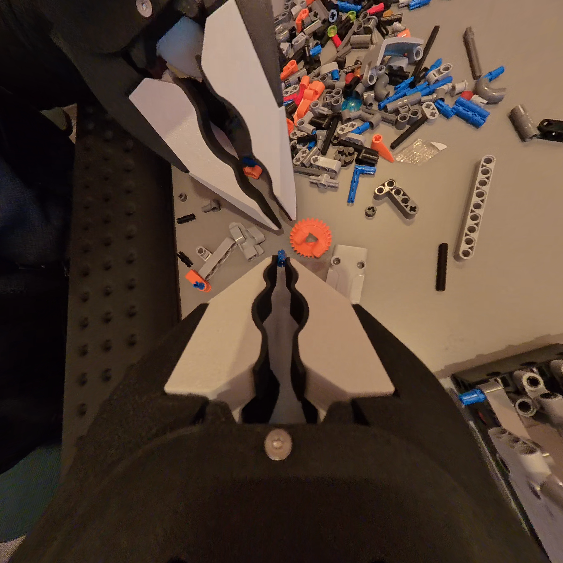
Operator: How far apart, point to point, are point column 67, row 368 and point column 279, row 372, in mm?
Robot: 168 mm
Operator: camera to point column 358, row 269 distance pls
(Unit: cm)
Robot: 15.9 cm
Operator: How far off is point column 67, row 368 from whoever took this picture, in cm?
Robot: 18.6 cm
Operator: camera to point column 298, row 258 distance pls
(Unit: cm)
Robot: 17.9 cm
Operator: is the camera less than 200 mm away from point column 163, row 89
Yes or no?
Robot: yes
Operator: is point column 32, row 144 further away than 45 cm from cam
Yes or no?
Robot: no
